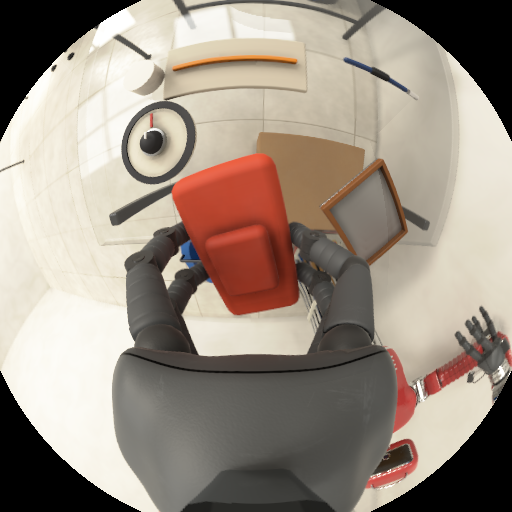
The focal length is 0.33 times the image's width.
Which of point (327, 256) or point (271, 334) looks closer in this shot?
point (327, 256)

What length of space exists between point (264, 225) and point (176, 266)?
4.497ft

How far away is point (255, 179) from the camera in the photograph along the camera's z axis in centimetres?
8.8

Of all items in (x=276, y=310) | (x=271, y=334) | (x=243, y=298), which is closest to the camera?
(x=243, y=298)

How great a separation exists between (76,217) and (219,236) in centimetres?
200.4

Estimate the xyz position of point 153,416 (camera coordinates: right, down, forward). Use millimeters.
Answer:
(-20, 31, 18)

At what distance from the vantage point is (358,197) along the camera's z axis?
11.63 inches

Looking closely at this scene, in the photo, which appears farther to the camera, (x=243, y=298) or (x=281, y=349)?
(x=281, y=349)

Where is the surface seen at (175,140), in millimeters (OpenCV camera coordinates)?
(-145, -208, 231)

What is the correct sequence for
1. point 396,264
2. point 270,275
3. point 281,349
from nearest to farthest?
1. point 270,275
2. point 396,264
3. point 281,349

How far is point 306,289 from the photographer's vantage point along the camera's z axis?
2.817ft

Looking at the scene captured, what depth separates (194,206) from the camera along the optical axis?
3.76 inches

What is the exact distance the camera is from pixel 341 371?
2.8 cm

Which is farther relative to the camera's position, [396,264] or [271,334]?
[271,334]

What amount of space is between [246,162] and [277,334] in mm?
1643

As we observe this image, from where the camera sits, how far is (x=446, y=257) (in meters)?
0.407

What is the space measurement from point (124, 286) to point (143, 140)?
1829 mm

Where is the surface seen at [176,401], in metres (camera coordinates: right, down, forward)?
(-0.015, 0.028, 0.021)

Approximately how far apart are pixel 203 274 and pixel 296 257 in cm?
88.2

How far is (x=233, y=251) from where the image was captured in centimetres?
9.9

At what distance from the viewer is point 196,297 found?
1495mm

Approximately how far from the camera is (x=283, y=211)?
0.103 metres

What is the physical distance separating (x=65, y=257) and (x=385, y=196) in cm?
297.8
